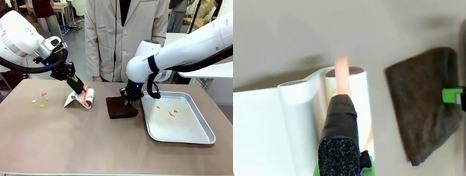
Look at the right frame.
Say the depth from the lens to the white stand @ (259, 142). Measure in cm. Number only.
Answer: 21.9
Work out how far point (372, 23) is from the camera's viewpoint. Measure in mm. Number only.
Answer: 334
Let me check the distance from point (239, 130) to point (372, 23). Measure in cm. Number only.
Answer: 21.9
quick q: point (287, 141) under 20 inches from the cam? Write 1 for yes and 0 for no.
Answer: 1
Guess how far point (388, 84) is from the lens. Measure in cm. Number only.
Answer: 35.3
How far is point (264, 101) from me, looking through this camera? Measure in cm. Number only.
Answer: 20.8
